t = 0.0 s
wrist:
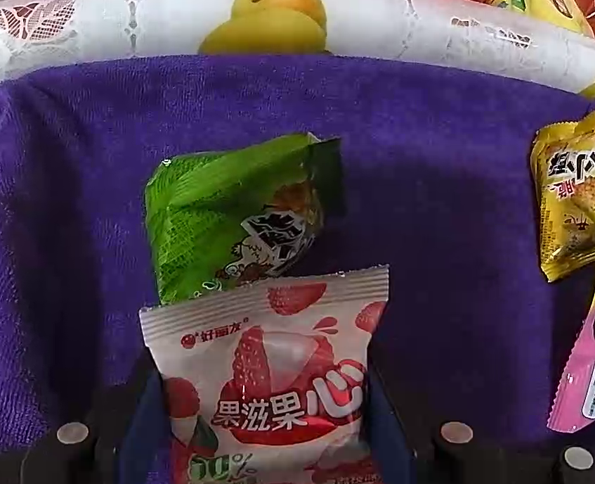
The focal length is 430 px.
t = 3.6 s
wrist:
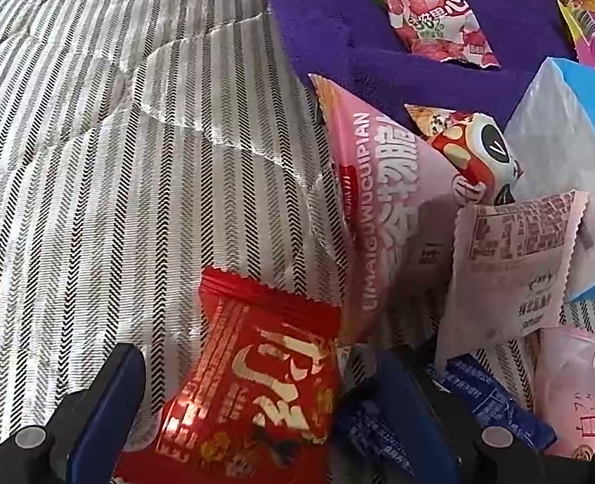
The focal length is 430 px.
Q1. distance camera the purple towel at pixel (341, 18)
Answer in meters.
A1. 0.164

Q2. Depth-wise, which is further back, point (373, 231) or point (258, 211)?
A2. point (258, 211)

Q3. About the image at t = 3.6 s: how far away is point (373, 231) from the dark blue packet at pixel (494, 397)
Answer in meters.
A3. 0.065

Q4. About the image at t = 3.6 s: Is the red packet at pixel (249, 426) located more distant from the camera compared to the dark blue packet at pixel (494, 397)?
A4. no

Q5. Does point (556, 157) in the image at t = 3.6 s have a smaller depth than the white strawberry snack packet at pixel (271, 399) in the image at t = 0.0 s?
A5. no

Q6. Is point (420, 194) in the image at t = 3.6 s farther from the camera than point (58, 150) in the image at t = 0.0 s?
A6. no

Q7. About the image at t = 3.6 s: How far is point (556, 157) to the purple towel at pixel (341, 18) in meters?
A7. 0.106

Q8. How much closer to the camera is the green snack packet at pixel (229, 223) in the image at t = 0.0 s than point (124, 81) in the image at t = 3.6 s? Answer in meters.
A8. 0.059

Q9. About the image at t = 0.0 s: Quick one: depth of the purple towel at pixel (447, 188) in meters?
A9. 0.207

